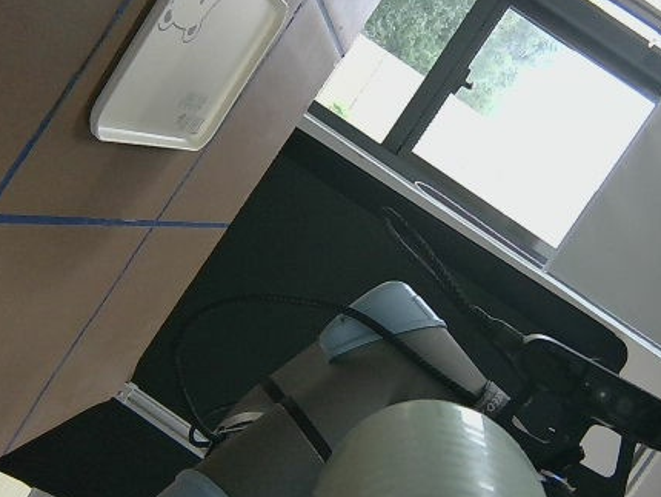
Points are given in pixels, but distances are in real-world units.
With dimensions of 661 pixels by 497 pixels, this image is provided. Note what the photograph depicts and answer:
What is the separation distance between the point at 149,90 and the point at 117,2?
148mm

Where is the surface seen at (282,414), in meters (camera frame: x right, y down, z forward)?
(-0.033, 0.115, 0.503)

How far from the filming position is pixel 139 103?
736 millimetres

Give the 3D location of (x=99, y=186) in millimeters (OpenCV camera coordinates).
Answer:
(-245, -66, 779)

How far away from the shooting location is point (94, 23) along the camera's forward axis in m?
0.586

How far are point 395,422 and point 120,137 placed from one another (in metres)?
0.629

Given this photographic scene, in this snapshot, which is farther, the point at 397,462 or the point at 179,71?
the point at 179,71

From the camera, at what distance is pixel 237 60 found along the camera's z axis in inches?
35.64

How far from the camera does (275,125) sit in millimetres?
1260

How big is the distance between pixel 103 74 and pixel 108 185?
0.587 ft

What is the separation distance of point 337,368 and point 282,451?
0.069 metres

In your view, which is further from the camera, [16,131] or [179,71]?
[179,71]

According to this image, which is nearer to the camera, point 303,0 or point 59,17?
point 59,17

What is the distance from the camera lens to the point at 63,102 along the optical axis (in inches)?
24.29

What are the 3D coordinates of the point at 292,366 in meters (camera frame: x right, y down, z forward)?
(-0.028, 0.090, 0.550)

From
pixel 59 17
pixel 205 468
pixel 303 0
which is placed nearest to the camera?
pixel 205 468

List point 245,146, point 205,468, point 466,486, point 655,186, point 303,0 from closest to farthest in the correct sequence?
point 466,486 → point 205,468 → point 303,0 → point 245,146 → point 655,186

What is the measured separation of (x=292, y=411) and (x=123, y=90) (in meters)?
0.360

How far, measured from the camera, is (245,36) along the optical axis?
875mm

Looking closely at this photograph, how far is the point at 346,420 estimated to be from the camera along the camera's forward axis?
0.492m

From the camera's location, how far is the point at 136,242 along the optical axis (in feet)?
3.269

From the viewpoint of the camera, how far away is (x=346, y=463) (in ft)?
0.523

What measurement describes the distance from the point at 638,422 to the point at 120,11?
0.504 meters
